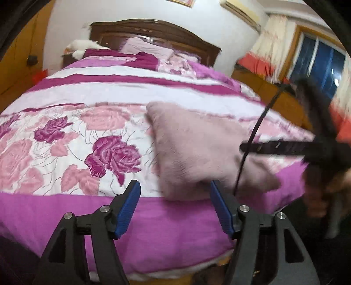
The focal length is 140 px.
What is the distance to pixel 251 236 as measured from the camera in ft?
0.16

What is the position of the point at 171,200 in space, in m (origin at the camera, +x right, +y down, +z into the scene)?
(-0.005, 0.069, 0.166)

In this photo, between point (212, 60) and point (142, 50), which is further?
point (212, 60)

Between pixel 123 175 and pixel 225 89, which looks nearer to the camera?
pixel 123 175

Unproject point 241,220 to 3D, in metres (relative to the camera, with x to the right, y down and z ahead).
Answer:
(0.039, 0.044, 0.065)

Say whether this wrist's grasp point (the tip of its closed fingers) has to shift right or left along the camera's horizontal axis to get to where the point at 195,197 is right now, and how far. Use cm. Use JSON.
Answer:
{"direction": "right", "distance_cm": 2.5}

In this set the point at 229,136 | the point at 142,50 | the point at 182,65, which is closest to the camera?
the point at 229,136

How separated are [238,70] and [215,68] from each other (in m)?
0.44

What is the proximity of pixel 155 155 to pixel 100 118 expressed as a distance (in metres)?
0.15

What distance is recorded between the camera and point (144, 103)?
0.36 metres

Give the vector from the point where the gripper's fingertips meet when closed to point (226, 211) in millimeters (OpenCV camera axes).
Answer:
(32, 5, -57)

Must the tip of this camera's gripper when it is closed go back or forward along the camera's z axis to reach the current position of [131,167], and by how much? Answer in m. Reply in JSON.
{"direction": "forward", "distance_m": 0.066}

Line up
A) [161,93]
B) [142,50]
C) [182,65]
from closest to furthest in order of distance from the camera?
[161,93], [182,65], [142,50]

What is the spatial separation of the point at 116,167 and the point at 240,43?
278.0 cm

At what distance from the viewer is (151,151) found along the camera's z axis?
231 mm

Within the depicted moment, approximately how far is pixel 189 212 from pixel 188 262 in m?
0.07

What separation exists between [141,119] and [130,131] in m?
0.05

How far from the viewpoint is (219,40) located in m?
1.66

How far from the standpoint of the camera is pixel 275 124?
514 mm

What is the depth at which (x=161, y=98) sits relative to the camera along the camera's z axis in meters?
0.42

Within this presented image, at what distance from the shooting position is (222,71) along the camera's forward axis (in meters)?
2.11

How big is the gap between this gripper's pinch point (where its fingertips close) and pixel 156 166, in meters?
0.09

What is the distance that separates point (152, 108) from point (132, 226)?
23.2 cm

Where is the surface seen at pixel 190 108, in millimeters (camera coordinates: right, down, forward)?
(47, -125, 419)

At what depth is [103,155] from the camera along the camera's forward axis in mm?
193

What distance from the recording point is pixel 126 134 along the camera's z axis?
0.801 ft

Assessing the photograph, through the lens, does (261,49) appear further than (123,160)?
Yes
